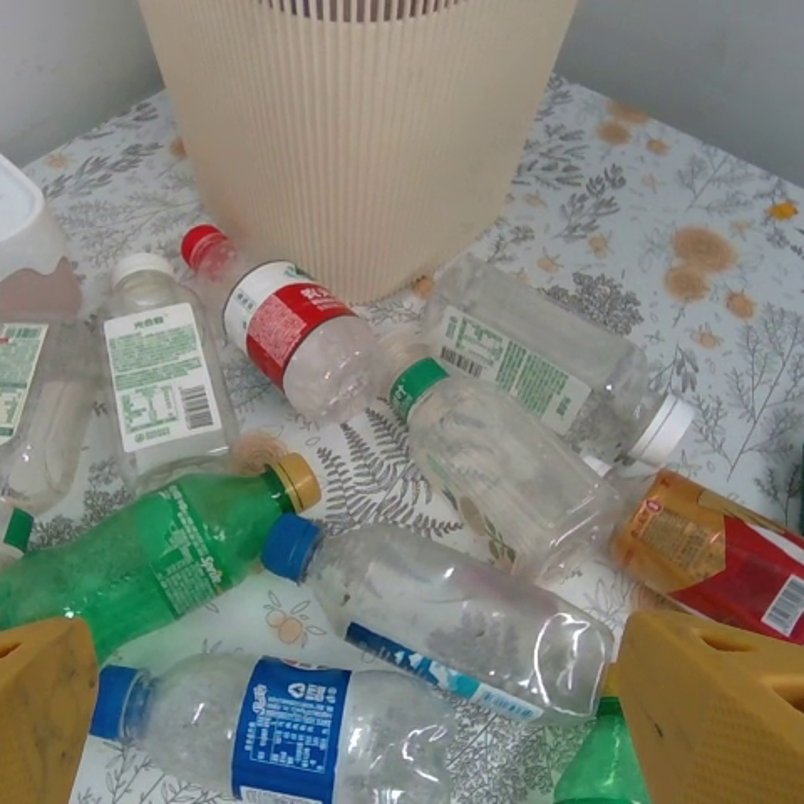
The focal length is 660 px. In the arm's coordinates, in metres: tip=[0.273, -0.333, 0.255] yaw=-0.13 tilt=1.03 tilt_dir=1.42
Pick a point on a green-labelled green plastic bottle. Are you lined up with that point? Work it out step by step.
Green-labelled green plastic bottle: at (185, 543)
Going straight down, the gripper lands at: (348, 768)
Offset right in the image ≈ -0.074 m
Offset up in the image ≈ 0.090 m
Image right, in the arm's axes = (cos(yaw), sin(yaw)) = (cos(-0.13), sin(-0.13)) = (0.992, -0.130)
Image up, in the arm's axes = (-sin(yaw), cos(yaw)) = (0.130, 0.992)
Move = offset right * image right + offset up * image up = -0.074 * (0.992, -0.130) + 0.090 * (0.130, 0.992) = (-0.062, 0.099) m
Goal = tip + move = (0.273, -0.333) + (-0.062, 0.099) = (0.211, -0.234) m
Distance to move = sqrt((-0.062)^2 + 0.099^2) = 0.117 m
Lined up (within 0.02 m)? 0.117 >= 0.02, so no
